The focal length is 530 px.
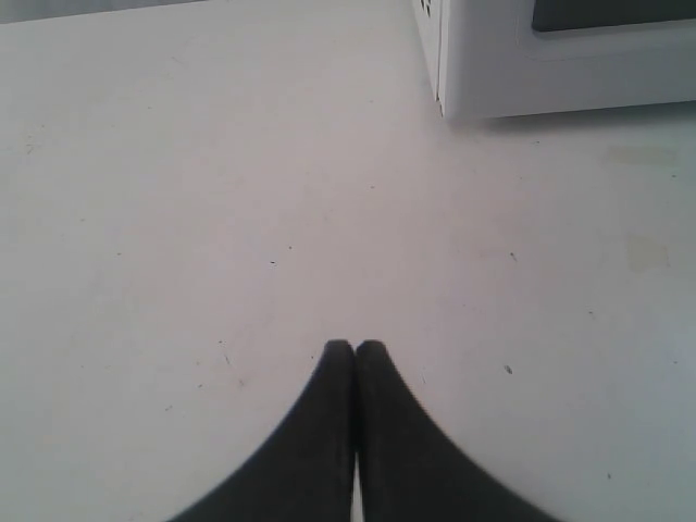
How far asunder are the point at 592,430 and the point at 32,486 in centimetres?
23.2

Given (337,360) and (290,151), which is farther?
(290,151)

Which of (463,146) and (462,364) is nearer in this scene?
(462,364)

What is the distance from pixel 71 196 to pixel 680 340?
38.0 centimetres

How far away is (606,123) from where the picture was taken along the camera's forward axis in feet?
1.361

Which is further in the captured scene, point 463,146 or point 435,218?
point 463,146

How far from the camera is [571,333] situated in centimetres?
26.4

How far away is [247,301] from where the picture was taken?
0.958 ft

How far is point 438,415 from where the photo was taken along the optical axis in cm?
23.4

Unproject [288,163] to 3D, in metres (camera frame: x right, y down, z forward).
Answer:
(-0.042, -0.054, 0.395)

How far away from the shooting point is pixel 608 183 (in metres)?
0.357

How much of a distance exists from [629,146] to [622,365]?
20.2 centimetres

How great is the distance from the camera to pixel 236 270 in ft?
1.020

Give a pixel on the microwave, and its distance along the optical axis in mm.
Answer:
(544,65), 360 mm

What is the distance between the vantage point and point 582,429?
8.91 inches

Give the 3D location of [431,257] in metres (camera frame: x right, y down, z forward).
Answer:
(0.050, 0.012, 0.311)

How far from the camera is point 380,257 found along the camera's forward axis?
0.313 meters

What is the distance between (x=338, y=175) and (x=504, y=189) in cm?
11.3
